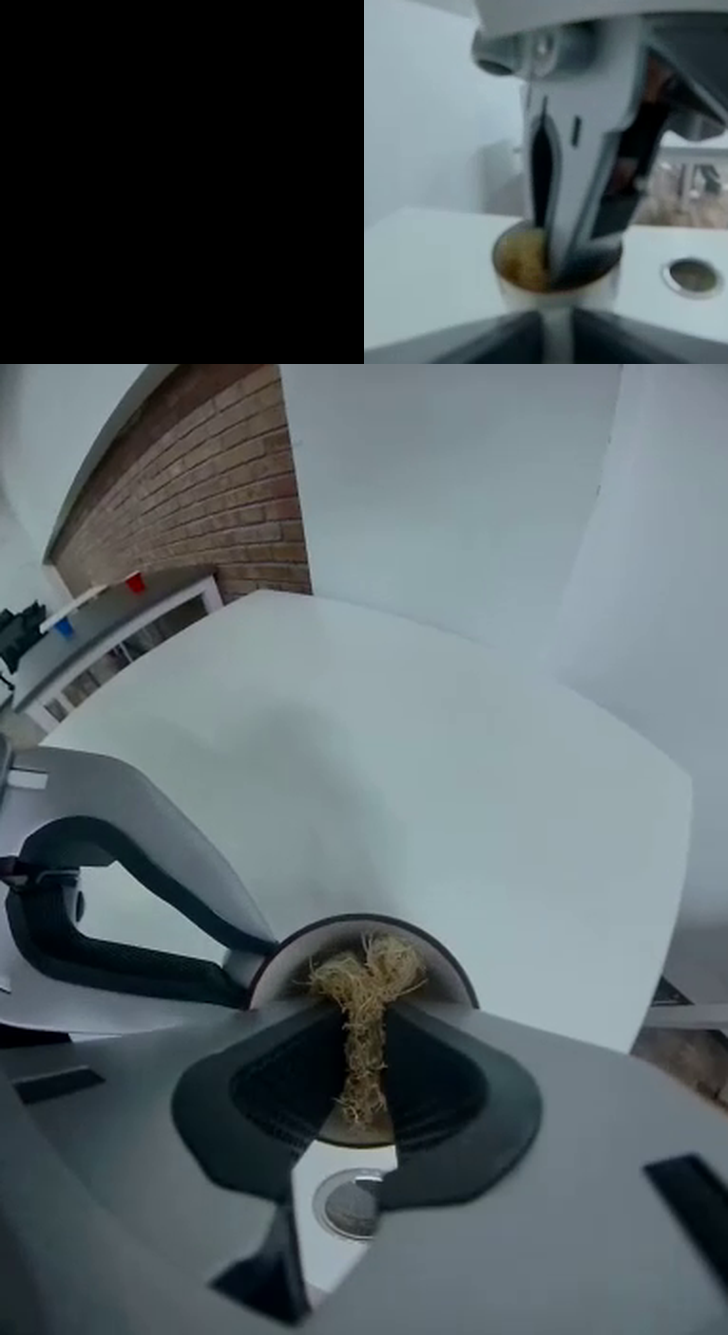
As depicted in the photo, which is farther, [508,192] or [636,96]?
[508,192]

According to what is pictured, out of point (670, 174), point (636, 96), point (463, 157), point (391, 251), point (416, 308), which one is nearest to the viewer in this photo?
point (636, 96)

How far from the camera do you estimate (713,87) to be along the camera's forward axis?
6.9 centimetres

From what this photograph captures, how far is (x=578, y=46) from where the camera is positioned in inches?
3.06

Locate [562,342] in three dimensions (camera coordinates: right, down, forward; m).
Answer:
(0.007, 0.067, 0.086)

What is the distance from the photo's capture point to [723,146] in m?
0.72

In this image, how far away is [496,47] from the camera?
0.349ft

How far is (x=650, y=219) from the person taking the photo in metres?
1.80

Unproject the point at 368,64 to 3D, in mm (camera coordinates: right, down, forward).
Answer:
(-470, -313, 511)

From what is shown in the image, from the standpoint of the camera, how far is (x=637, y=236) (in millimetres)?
298

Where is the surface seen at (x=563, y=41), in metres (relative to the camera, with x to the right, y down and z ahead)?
(0.006, -0.049, 0.076)

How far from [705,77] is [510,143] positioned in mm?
1262

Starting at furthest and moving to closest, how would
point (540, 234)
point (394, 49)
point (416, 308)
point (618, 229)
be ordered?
point (394, 49)
point (416, 308)
point (540, 234)
point (618, 229)

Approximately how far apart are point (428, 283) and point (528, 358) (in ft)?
0.74

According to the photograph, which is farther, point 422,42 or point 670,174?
point 670,174

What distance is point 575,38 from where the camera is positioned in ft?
0.25

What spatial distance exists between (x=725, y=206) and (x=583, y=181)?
2.38 m

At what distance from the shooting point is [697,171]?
2.21 metres

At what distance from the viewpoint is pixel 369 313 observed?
20.2cm

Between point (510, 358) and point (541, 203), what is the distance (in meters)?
0.09

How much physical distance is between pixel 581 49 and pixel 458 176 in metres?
0.88

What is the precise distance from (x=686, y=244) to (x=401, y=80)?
31.49 inches

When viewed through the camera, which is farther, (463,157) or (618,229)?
(463,157)
